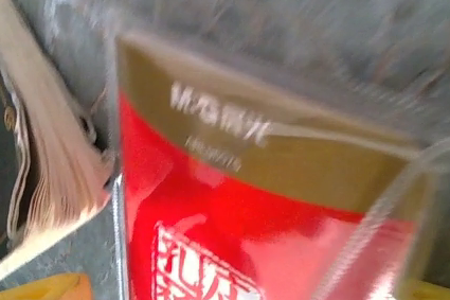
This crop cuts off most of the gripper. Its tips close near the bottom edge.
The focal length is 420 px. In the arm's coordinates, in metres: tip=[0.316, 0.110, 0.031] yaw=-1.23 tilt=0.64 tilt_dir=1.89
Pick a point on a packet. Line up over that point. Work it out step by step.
Packet: at (273, 195)
Where the gripper would land: (224, 292)
Error right in the picture ≈ 0.010 m
Error up in the picture ≈ 0.029 m
Picture right, in the arm's axes = (cos(yaw), sin(yaw)) = (cos(-1.23), sin(-1.23)) = (0.334, -0.942)
Picture up, in the arm's axes = (-sin(yaw), cos(yaw)) = (0.942, 0.334)
Move = error right × picture right + error up × picture up = 0.010 × (0.334, -0.942) + 0.029 × (0.942, 0.334) = (0.031, 0.000) m
Goal = tip + move = (0.316, 0.110) + (0.031, 0.000) = (0.347, 0.110) m
Length of the move = √(0.031² + 0.000²) = 0.031 m
Lined up before the move (within 0.02 m)? 0.031 ≥ 0.02, so no
